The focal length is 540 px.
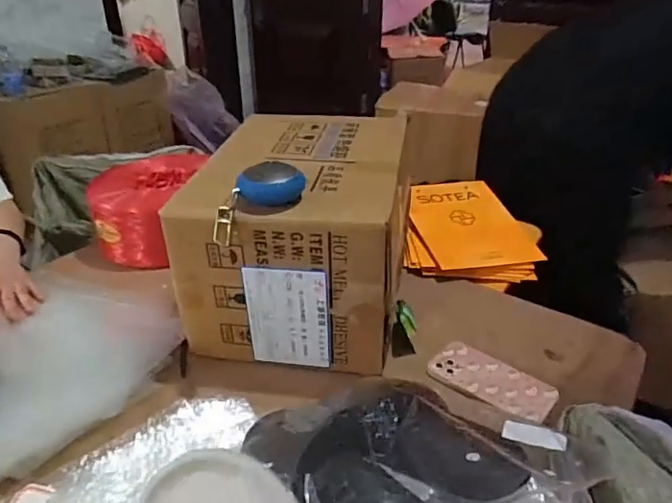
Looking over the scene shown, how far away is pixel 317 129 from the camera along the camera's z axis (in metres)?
0.87

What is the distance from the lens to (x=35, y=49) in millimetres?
2178

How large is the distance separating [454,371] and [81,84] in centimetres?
200.1

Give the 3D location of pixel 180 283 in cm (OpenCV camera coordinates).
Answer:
(-20.0, 4.2, 69.7)

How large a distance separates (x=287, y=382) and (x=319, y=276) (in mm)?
169

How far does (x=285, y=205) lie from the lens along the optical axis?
0.65 meters

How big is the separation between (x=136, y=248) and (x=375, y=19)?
2068mm

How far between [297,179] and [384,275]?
0.511ft

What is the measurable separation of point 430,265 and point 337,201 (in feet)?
1.03

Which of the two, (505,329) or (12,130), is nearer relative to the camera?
(505,329)

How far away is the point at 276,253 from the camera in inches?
25.51

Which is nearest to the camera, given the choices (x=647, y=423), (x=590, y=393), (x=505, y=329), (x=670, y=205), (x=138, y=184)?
(x=647, y=423)

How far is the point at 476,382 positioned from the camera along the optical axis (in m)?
0.70

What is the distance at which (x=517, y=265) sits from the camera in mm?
901

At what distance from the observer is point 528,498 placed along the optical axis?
0.51 meters

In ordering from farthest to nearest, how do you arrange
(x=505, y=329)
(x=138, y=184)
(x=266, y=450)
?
(x=138, y=184) > (x=505, y=329) > (x=266, y=450)

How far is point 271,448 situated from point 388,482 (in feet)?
0.39

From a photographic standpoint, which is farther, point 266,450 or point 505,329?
point 505,329

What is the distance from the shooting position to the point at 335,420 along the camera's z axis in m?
0.52

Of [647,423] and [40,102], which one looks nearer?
[647,423]

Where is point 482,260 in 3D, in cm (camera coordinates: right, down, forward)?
(24.6, 1.5, 90.6)

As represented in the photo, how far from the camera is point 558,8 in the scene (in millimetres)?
2071

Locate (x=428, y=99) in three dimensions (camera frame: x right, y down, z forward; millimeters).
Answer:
(347, -570, 2020)
